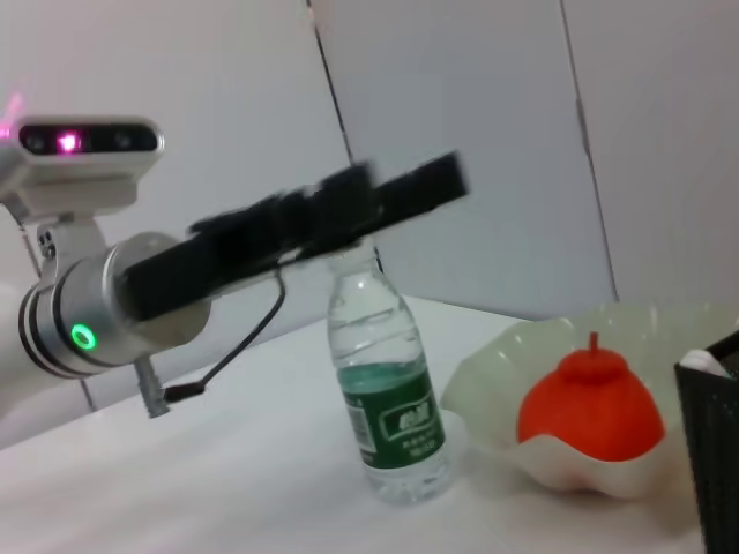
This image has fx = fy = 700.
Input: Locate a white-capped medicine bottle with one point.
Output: White-capped medicine bottle not visible.
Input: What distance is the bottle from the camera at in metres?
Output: 0.437 m.
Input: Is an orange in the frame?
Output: Yes.
